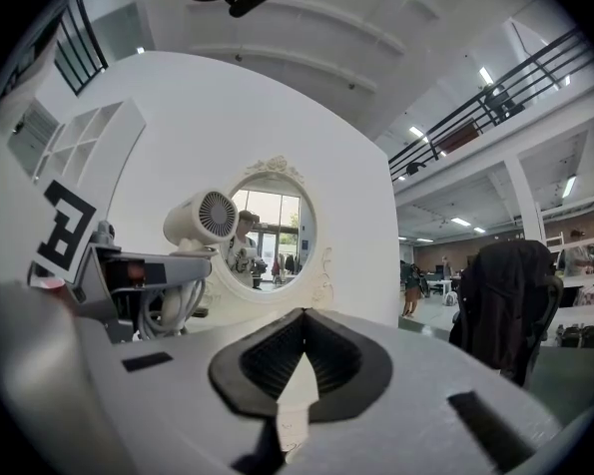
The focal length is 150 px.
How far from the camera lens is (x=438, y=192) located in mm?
2115

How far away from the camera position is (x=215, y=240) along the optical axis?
17.8cm

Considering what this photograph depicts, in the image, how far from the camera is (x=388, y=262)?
2.987 feet

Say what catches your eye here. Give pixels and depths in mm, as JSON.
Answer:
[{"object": "dryer", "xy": [199, 221], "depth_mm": 158}]

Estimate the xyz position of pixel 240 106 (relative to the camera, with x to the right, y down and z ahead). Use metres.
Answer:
(-0.383, -0.859, 0.771)

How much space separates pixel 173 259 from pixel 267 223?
614 mm

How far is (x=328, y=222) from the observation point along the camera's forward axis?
2.531 ft

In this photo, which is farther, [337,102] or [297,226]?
[337,102]

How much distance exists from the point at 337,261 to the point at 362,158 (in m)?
0.81

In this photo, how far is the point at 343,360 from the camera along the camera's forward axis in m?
0.06

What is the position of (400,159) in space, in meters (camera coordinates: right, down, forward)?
(2.694, -2.059, 3.163)

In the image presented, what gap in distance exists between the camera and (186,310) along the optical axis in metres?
0.16

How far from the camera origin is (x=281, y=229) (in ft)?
2.48

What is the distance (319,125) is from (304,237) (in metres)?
0.82

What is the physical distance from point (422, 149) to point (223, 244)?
14.551ft

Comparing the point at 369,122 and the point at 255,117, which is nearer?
the point at 255,117

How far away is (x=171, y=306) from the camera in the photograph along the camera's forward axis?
0.472 ft

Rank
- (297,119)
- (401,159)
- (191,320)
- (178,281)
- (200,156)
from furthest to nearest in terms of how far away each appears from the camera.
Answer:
(401,159), (297,119), (200,156), (191,320), (178,281)
